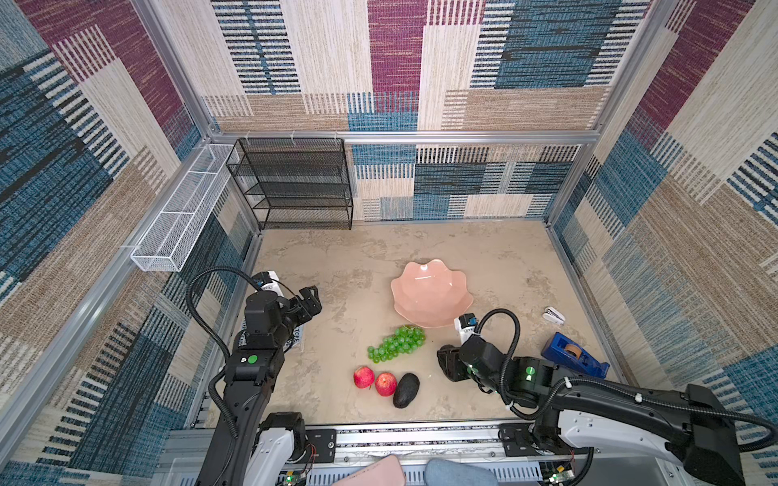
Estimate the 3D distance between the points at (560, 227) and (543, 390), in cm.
86.1
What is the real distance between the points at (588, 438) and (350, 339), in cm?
61.6
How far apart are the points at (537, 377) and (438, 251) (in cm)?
65.2
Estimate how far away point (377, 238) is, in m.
1.192
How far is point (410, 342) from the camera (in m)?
0.885
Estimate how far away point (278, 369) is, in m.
0.551
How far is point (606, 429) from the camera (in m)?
0.567
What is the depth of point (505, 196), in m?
1.193
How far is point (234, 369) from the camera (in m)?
0.516
